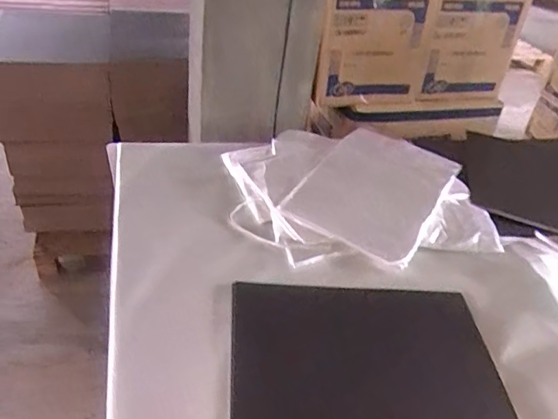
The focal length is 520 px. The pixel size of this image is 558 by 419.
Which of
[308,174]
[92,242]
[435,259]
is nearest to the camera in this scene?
[435,259]

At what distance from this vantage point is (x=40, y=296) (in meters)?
1.616

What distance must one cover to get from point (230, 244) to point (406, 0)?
0.631 m

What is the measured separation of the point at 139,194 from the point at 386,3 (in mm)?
664

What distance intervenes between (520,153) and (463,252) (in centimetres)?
45.0

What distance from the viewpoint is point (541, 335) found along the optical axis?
0.774 meters

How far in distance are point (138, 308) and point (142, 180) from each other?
412 mm

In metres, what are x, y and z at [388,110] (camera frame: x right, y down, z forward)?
(0.261, -0.236, 1.240)

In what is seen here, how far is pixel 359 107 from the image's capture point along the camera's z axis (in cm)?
122.5

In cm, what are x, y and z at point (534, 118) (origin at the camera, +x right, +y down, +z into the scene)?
(109.8, -39.2, 223.1)

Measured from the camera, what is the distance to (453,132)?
51.24 inches

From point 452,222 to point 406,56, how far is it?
16.54 inches

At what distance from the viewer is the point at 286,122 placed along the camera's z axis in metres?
1.252

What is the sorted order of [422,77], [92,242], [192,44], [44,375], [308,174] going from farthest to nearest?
1. [92,242]
2. [44,375]
3. [422,77]
4. [192,44]
5. [308,174]

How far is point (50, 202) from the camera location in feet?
5.362

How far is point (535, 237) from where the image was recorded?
93.6cm

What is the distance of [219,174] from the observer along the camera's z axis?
39.91 inches

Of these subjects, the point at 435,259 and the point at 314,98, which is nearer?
the point at 435,259

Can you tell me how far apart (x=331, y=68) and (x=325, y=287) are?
541mm

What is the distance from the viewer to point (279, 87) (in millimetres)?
1143

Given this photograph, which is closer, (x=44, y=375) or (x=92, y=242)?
(x=44, y=375)

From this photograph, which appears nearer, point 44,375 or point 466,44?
point 466,44

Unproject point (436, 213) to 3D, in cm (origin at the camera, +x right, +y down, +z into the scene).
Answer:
(28.3, 0.8, 93.1)
